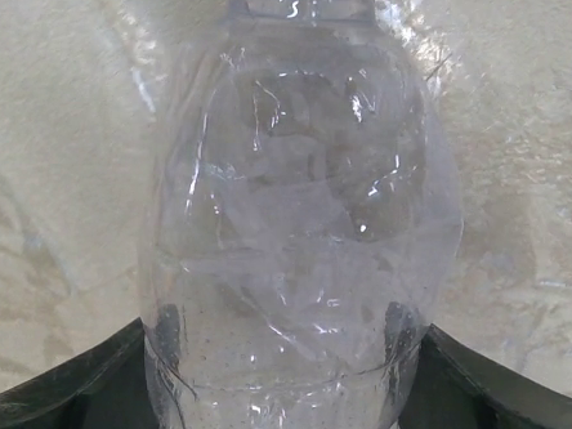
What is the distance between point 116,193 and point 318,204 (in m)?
0.062

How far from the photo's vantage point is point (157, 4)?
0.433 ft

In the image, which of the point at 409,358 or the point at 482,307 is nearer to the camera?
the point at 409,358

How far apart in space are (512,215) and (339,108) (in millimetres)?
69

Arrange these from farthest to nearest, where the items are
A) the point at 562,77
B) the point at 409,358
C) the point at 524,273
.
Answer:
the point at 524,273 > the point at 562,77 > the point at 409,358

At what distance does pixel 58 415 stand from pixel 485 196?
5.26 inches

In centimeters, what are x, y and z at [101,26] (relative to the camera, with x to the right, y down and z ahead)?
(-4.8, -4.8, 13.4)

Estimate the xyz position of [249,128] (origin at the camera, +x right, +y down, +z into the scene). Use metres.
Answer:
(-0.010, -0.023, 0.139)

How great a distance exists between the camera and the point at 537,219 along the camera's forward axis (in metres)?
0.162

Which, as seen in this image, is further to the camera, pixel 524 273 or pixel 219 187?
pixel 524 273

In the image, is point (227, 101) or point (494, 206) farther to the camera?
point (494, 206)

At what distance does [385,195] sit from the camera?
0.150 meters

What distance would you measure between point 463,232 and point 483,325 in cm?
4.2

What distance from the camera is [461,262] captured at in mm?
170

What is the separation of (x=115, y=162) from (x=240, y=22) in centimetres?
5.5

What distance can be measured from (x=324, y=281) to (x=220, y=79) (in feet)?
0.217

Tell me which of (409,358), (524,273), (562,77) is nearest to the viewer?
(409,358)

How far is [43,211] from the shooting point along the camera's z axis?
0.160 m

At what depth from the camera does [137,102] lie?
144 mm

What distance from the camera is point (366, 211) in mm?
151

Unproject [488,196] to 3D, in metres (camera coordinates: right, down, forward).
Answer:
(0.063, -0.005, 0.158)

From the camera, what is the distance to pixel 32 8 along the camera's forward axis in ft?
0.434

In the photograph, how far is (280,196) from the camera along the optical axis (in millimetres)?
147
